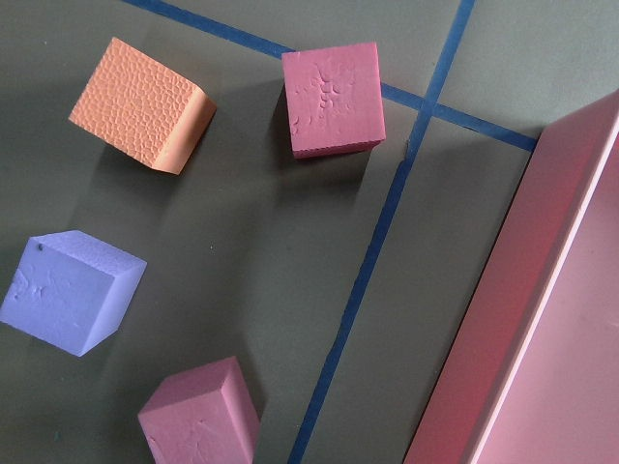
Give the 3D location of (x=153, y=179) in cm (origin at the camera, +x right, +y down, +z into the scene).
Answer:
(-12.0, -3.9, 34.2)

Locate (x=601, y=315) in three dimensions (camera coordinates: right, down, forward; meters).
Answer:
(0.228, 0.067, 0.351)

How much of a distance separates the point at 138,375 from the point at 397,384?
8.08 inches

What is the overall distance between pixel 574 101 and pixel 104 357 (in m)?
0.414

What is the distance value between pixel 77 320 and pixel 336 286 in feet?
0.596

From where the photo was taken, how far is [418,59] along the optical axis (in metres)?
0.337

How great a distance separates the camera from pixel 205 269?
0.347 m

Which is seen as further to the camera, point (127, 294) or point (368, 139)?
point (127, 294)

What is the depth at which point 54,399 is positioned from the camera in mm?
354

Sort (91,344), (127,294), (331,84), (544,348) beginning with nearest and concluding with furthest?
(331,84) → (91,344) → (127,294) → (544,348)

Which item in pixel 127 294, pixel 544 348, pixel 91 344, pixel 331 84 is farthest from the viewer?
pixel 544 348

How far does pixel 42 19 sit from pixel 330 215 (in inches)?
10.28

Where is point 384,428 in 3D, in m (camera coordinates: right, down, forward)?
(0.059, 0.159, 0.358)

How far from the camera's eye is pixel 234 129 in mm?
340

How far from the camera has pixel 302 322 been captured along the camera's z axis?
1.151 feet

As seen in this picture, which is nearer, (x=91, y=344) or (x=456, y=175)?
(x=91, y=344)

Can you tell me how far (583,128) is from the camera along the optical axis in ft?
0.904

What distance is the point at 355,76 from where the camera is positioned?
11.09 inches

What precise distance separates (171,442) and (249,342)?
87 millimetres

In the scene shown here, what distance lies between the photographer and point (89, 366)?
1.157ft

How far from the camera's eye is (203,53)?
13.22 inches

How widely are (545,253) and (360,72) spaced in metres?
0.157

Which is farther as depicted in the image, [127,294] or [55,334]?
[127,294]
